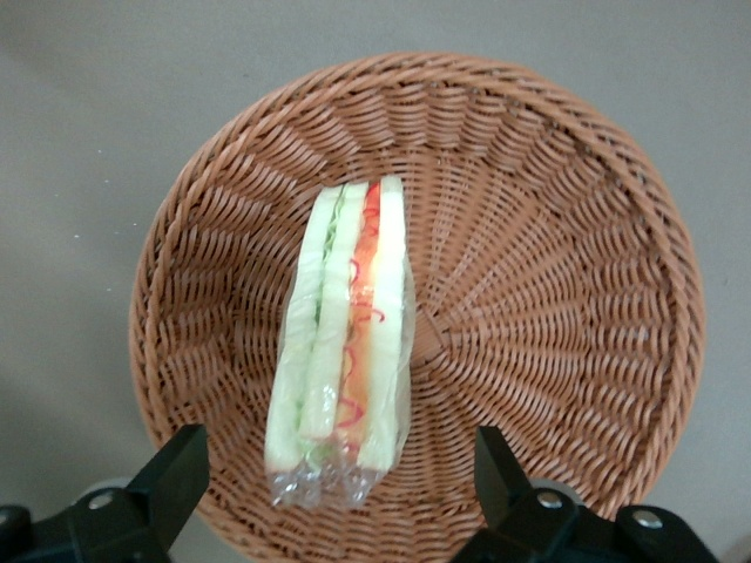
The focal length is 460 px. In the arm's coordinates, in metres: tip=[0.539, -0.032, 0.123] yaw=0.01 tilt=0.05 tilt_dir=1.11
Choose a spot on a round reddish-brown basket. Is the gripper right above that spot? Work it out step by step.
Round reddish-brown basket: at (559, 286)
Where the gripper would land: (345, 433)
Error right in the picture ≈ 0.121 m
Error up in the picture ≈ 0.039 m
Picture right, in the arm's axes = (cos(yaw), sin(yaw)) = (cos(0.01), sin(0.01)) = (1.000, 0.010)
Picture up, in the arm's axes = (-sin(yaw), cos(yaw)) = (-0.010, 1.000)
Move = error right * picture right + error up * picture up = 0.121 * (1.000, 0.010) + 0.039 * (-0.010, 1.000) = (0.121, 0.040) m
Goal = tip + move = (0.539, -0.032) + (0.121, 0.040) = (0.660, 0.008) m
Distance to move = sqrt(0.121^2 + 0.040^2) = 0.127 m
Lined up (within 0.02 m)? 0.127 >= 0.02, so no
